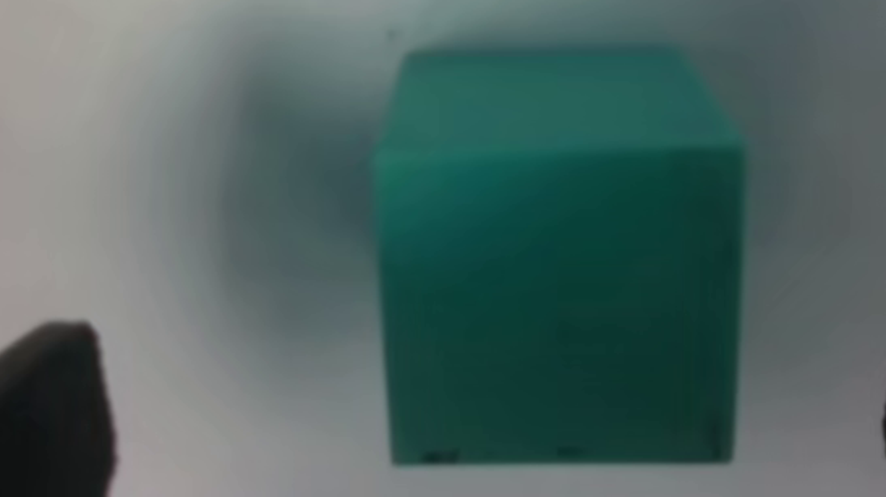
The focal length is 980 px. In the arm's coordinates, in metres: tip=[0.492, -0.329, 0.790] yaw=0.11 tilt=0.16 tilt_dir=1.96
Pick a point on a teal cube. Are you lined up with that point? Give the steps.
Teal cube: pixel (559, 256)
Going straight down, the gripper lands at: (477, 355)
Error right in the image: about 0.008 m
Error up in the image: about 0.017 m
Image right, in the arm's axes = (cos(yaw), sin(yaw)) = (cos(0.11), sin(0.11)) = (0.994, 0.110)
Image up, in the arm's axes = (-sin(yaw), cos(yaw)) = (-0.110, 0.994)
Move = error right * image right + error up * image up = 0.008 * (0.994, 0.110) + 0.017 * (-0.110, 0.994) = (0.006, 0.018) m
Target = tip + move = (0.492, -0.329) + (0.006, 0.018) = (0.498, -0.311) m
Length of the move = sqrt(0.006^2 + 0.018^2) = 0.019 m
Lined up (within 0.02 m)? 0.019 < 0.02, so yes
